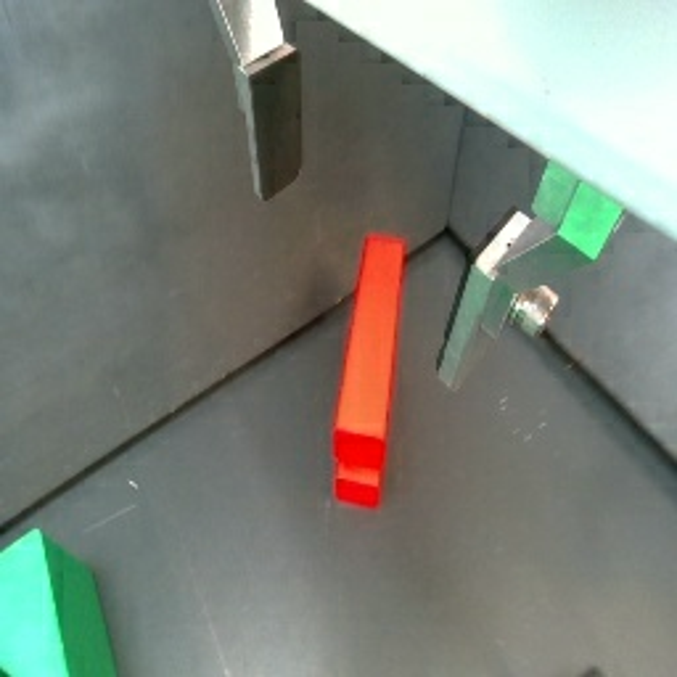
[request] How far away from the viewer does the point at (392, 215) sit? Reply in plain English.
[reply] Somewhere near 30.9 centimetres.
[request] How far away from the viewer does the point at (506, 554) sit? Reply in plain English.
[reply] Somewhere near 22.2 centimetres.
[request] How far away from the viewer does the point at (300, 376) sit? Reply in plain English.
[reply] Somewhere near 27.8 centimetres.
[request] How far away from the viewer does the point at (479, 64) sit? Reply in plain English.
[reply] Somewhere near 7.1 centimetres.
